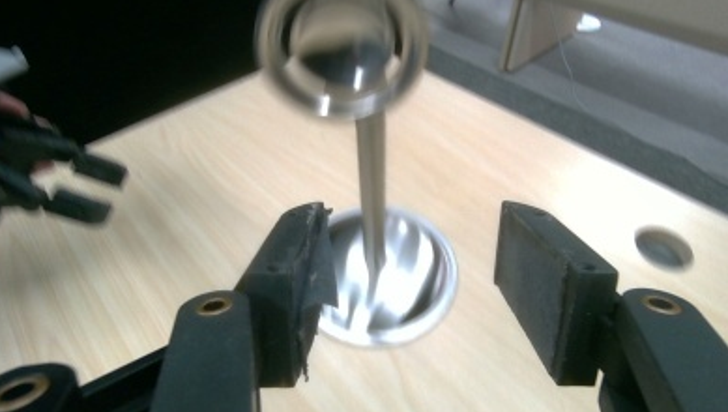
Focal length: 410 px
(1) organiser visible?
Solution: no
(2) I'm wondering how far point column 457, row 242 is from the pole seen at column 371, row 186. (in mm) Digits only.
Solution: 141
